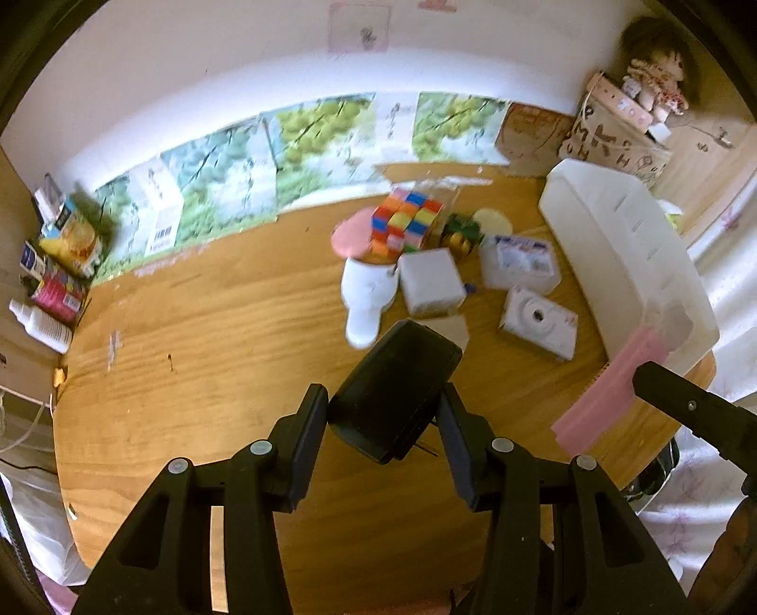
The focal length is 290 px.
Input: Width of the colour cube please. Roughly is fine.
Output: 57 millimetres
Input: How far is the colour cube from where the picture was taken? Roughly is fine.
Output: 268 millimetres
